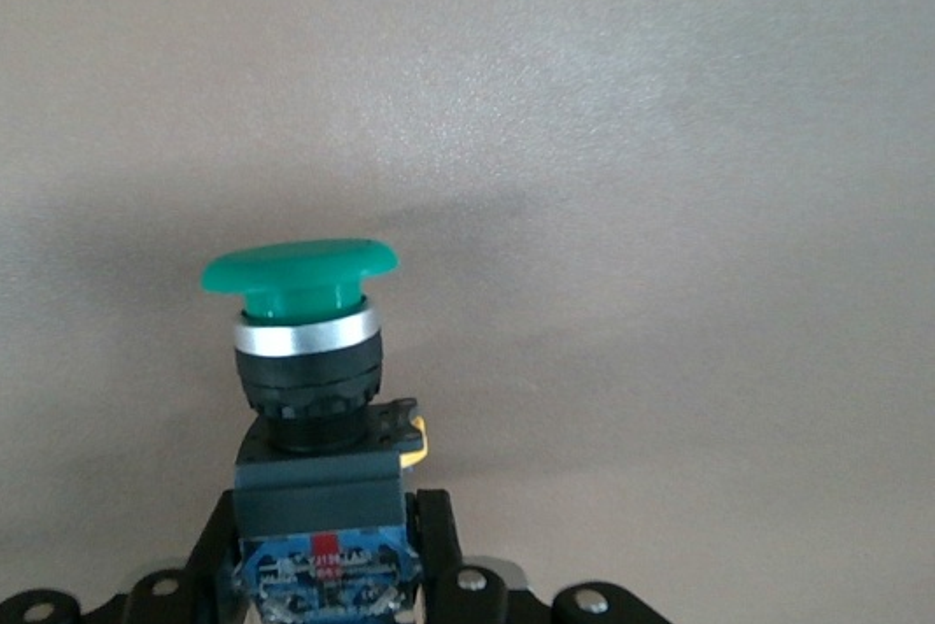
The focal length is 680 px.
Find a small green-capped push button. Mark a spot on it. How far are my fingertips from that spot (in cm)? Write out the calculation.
Where the fingertips would meet: at (334, 524), depth ≈ 16.4 cm
Small green-capped push button: at (302, 283), depth ≈ 12.7 cm
Ahead = object depth - fingertip depth = 12.7 - 16.4 = -3.7 cm
Right of the fingertips ≈ -0.4 cm
Down from the fingertips ≈ -5.9 cm
Distance = sqrt(ahead^2 + right^2 + down^2) = sqrt((-3.7)^2 + (-0.4)^2 + (-5.9)^2) = 7.0 cm
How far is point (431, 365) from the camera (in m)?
0.186
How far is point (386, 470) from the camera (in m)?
0.129
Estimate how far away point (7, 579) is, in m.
0.193
